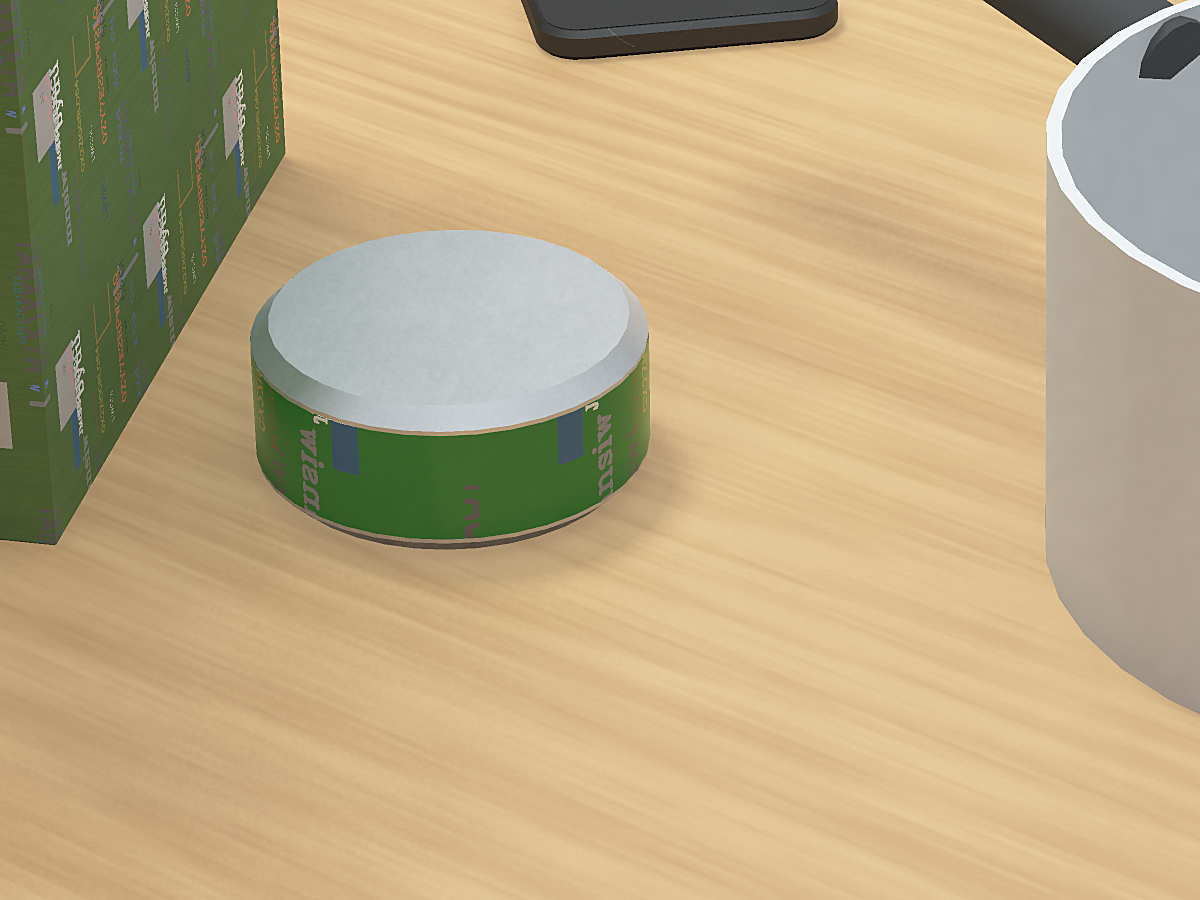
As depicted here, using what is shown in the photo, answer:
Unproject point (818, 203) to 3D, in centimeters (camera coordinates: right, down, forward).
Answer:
(5.2, -5.8, 116.6)

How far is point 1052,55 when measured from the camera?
1.232 meters

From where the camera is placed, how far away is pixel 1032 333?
1110 mm

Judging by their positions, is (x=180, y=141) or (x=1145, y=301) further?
(x=180, y=141)

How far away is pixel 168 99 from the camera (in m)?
1.088

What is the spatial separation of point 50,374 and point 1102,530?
0.722 feet

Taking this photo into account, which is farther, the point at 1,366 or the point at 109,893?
the point at 1,366

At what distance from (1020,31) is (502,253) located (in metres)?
0.222

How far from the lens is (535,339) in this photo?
104.0cm

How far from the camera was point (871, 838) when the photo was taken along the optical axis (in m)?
0.942

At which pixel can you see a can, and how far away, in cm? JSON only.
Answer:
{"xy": [451, 389], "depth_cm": 102.2}

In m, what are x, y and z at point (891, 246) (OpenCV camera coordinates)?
(0.068, -0.047, 1.147)

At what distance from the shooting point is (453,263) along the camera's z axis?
1.069 metres

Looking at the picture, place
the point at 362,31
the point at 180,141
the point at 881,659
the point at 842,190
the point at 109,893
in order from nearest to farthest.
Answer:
the point at 109,893 < the point at 881,659 < the point at 180,141 < the point at 842,190 < the point at 362,31

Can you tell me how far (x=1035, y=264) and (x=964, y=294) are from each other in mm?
22

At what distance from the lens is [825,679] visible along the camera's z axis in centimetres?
98.9

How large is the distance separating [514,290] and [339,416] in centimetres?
5.9

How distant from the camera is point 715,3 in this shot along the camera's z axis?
4.075ft
